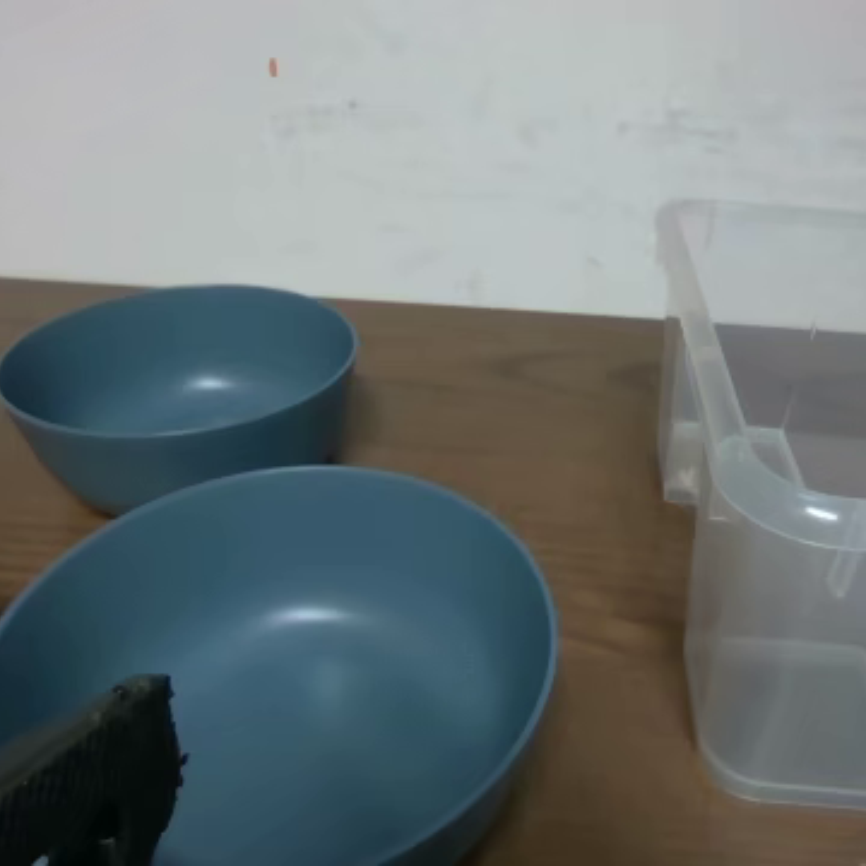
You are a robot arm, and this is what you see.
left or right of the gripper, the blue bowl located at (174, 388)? I'd say left.
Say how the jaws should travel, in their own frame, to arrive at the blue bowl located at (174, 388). It's 21.4 cm to the left, 10.6 cm down and 35.4 cm forward.
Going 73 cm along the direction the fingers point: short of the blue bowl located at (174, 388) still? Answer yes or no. No.
